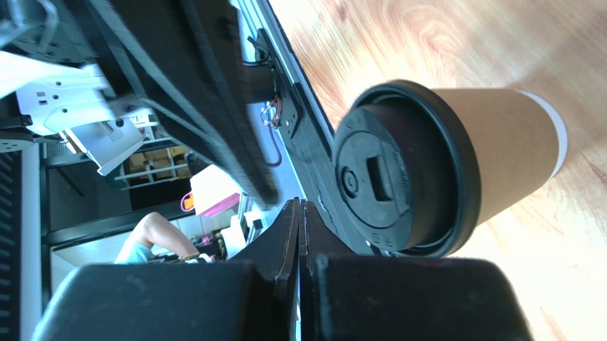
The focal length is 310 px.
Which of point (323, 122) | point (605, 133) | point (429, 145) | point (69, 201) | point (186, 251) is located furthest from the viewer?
point (69, 201)

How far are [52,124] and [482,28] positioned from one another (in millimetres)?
462

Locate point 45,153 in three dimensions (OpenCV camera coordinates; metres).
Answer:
(-3.305, -0.210, 3.938)

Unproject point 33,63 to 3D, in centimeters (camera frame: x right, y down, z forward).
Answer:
(-20.9, -8.3, 23.8)

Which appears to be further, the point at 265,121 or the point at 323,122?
the point at 265,121

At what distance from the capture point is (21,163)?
3666mm

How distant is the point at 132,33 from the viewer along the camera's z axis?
108mm

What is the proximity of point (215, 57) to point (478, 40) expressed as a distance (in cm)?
16.4

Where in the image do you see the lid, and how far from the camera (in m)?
(399, 171), 0.125 m

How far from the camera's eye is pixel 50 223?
3650mm

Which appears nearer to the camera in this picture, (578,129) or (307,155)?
(578,129)

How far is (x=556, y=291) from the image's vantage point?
180mm

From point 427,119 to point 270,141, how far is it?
1.669 ft

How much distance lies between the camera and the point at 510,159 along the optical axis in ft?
0.435

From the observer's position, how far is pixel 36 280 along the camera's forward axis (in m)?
3.167

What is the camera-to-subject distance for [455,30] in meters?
0.202

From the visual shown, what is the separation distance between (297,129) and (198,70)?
366 millimetres

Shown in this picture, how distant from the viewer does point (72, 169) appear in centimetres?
398.0
